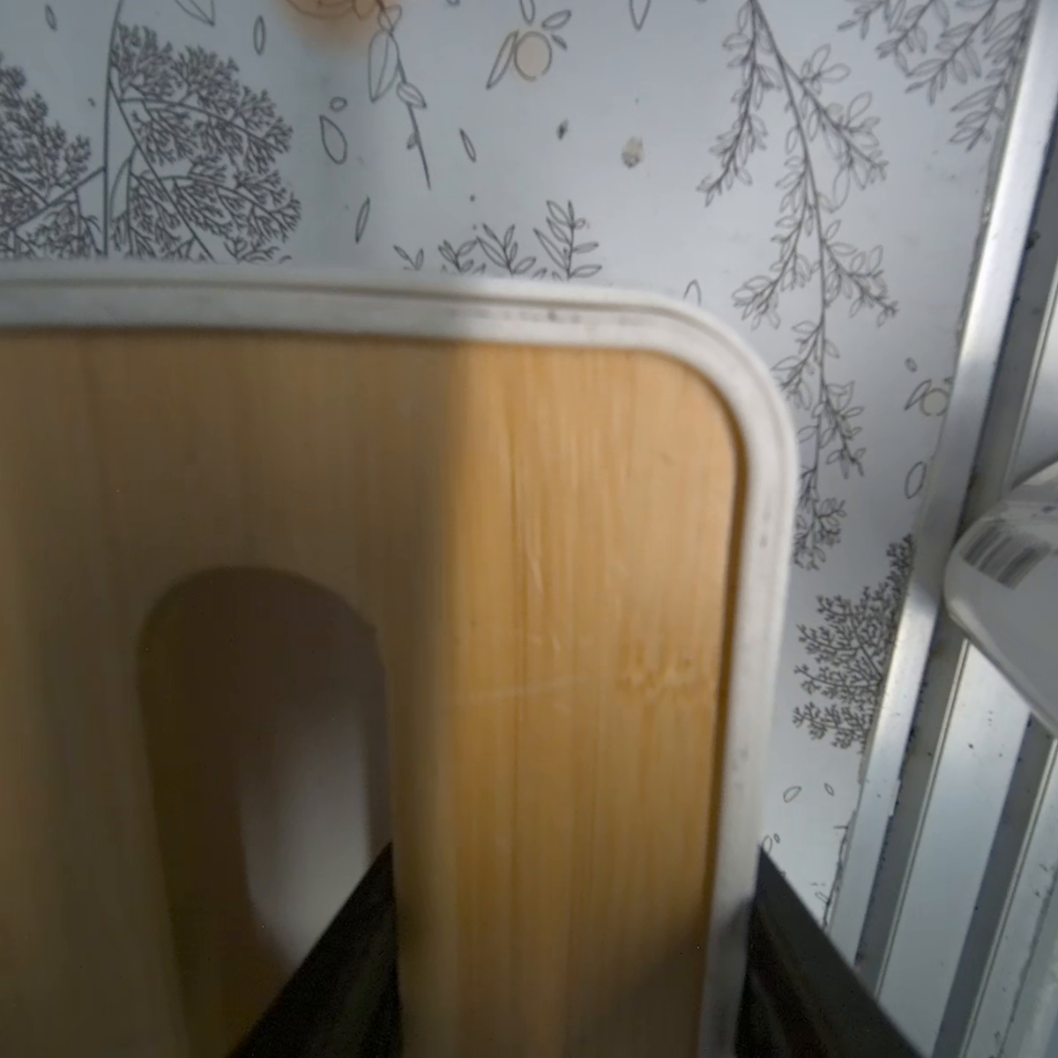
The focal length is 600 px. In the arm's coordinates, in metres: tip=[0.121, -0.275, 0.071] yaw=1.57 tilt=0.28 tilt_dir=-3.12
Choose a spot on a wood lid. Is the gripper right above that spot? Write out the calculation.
Wood lid: pixel (567, 548)
Where the gripper would land: (561, 692)
Offset right in the picture ≈ 0.001 m
Offset up in the picture ≈ 0.052 m
Picture right, in the arm's axes = (cos(yaw), sin(yaw)) = (cos(1.57), sin(1.57)) = (0.001, 1.000)
Picture up, in the arm's axes = (-sin(yaw), cos(yaw)) = (-1.000, 0.001)
Move = offset right × picture right + offset up × picture up = 0.001 × (0.001, 1.000) + 0.052 × (-1.000, 0.001) = (-0.052, 0.001) m
New position = tip + move = (0.121, -0.275) + (-0.052, 0.001) = (0.069, -0.274) m
Length of the move = √((-0.052)² + 0.001²) = 0.052 m
Lined up (within 0.02 m)? 0.052 ≥ 0.02, so no
